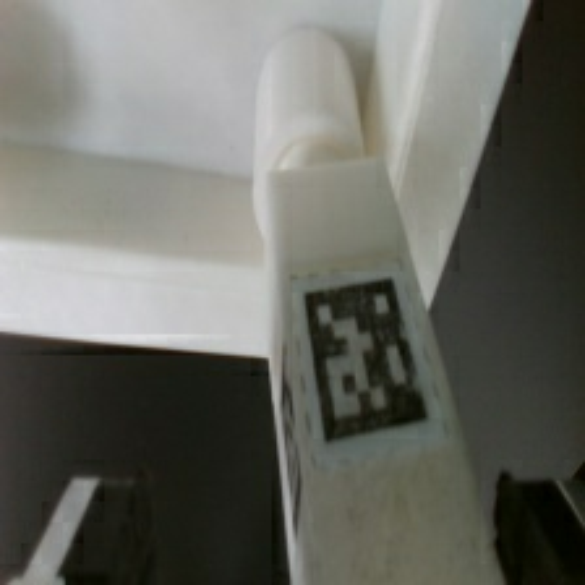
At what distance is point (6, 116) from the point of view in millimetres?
131

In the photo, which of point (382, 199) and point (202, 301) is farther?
point (202, 301)

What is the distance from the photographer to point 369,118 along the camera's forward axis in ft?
0.41

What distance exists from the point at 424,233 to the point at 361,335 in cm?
5.1

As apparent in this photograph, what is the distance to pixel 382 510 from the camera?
0.229 feet

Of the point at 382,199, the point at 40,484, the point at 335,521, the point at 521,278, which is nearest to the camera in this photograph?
the point at 335,521

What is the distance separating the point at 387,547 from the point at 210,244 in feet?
0.27

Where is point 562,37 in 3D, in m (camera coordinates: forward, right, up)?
(0.130, 0.084, 0.044)

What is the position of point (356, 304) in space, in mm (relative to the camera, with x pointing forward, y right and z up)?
(86, 12, -2)

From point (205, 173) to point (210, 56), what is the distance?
0.082ft

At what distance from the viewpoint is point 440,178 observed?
4.56 inches

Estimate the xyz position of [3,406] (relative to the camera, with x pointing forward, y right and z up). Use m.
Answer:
(0.207, -0.147, -0.033)

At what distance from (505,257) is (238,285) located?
0.369ft

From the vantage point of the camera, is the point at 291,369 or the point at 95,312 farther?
the point at 95,312

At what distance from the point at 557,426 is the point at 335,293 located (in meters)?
0.20

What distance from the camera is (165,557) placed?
29.1 cm

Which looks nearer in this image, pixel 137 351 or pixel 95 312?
pixel 95 312

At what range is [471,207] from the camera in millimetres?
159

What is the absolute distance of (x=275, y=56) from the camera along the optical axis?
0.12m

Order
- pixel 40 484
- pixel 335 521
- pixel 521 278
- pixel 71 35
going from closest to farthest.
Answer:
pixel 335 521
pixel 71 35
pixel 521 278
pixel 40 484

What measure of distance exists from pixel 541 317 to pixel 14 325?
212mm

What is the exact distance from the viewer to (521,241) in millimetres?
168

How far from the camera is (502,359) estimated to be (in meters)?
0.20
